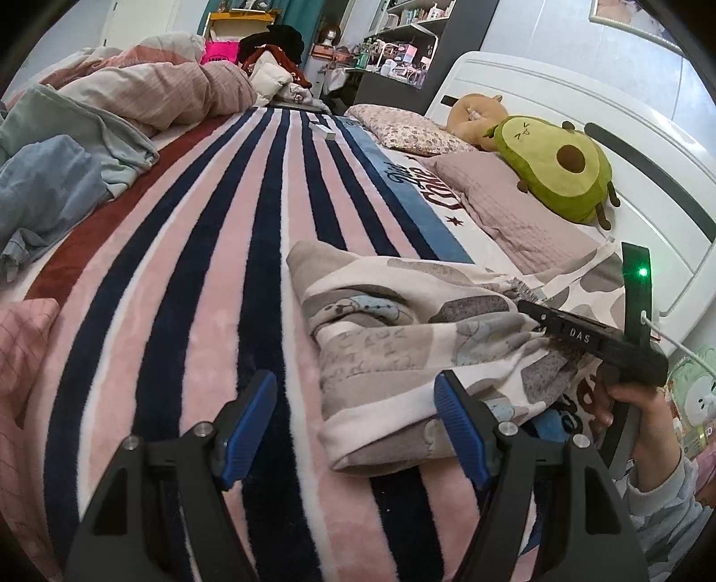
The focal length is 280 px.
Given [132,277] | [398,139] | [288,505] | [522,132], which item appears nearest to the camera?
[288,505]

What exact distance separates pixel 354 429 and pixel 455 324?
8.4 cm

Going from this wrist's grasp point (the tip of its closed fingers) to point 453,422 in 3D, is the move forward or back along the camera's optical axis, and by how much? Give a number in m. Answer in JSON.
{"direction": "back", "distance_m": 0.040}

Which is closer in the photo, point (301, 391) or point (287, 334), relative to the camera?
point (301, 391)

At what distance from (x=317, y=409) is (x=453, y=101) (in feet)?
4.708

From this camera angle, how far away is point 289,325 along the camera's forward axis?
0.201 m

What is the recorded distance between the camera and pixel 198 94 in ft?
1.536

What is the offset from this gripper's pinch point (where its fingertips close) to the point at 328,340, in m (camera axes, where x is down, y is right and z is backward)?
(-0.013, -0.014, -0.018)

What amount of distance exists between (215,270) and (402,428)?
19.8cm

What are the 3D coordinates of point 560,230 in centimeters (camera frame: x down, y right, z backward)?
(-13.9, 40.1, -41.5)

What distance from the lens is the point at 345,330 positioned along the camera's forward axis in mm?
154

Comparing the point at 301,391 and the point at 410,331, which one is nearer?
the point at 410,331

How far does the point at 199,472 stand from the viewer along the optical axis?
0.052 meters

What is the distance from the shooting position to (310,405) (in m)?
0.160

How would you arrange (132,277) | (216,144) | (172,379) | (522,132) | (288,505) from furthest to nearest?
1. (522,132)
2. (216,144)
3. (132,277)
4. (172,379)
5. (288,505)

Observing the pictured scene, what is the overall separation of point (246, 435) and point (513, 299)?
0.268m

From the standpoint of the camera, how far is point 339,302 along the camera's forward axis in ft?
0.561

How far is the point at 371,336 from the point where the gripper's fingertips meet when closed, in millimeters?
20

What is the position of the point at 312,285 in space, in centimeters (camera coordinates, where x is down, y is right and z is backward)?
(-1.1, -3.0, -19.0)

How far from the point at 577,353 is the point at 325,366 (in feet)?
0.750

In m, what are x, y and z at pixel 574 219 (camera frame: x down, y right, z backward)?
(-0.201, 0.538, -0.492)

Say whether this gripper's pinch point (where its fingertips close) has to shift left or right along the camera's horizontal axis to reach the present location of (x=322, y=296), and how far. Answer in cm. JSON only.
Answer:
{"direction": "left", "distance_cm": 2.1}

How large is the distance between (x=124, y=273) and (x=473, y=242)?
46.9 cm

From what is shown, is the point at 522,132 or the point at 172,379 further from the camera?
the point at 522,132

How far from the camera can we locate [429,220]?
1.414 feet

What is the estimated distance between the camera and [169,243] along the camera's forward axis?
0.224m

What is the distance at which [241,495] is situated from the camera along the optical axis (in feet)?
0.355
